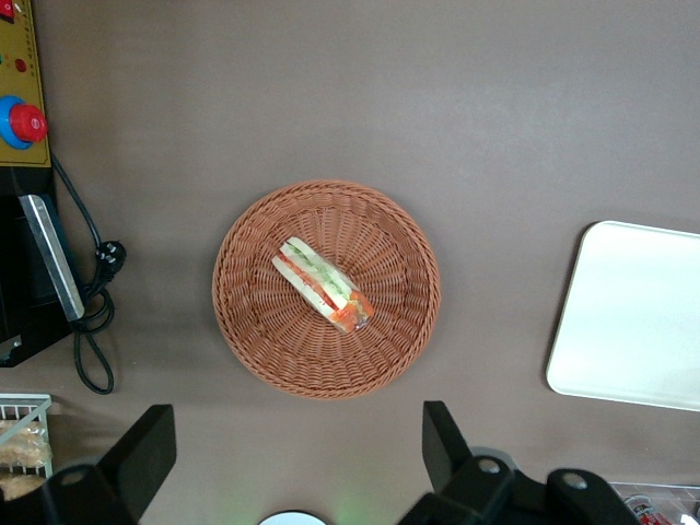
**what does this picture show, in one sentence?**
it's a view from above of a grey tabletop with a sandwich in a woven basket, a pale tray, and part of a machine with a black cable.

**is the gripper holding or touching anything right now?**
no, the gripper looks empty.

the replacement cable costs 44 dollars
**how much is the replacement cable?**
44 dollars

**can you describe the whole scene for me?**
a round brown wicker basket with a wrapped sandwich in it sits on a plain grey surface. there's a pale rectangular tray on the right, and on the left a black and yellow machine with a red button and a coiled black cable. a white rack with wrapped food is at the lower left, and dark gripper parts show along the bottom edge.

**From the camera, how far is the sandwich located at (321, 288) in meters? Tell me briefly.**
From the viewpoint of this photo, the sandwich located at (321, 288) is 0.494 m away.

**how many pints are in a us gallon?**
8 pints

